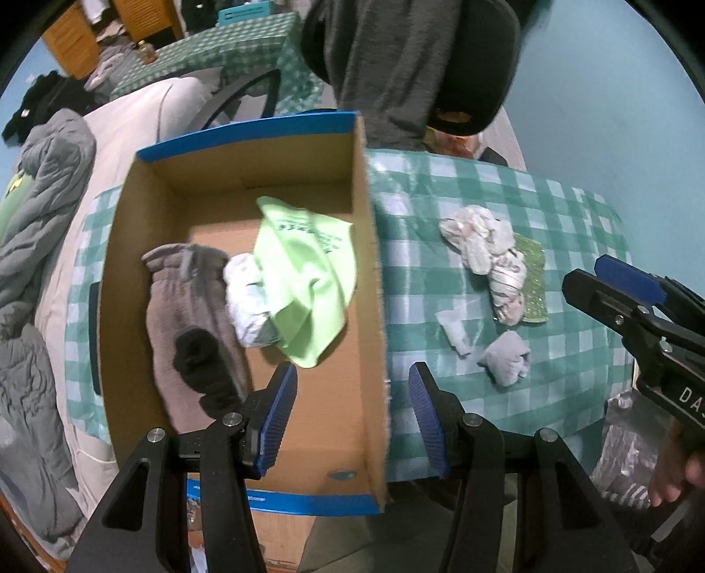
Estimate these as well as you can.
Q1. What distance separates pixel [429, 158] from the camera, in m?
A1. 0.307 m

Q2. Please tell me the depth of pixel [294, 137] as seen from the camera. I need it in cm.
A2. 20.9 cm

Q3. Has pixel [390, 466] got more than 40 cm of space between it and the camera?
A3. no

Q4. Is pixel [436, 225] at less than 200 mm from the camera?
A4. no

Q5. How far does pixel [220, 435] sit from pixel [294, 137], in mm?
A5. 234 mm

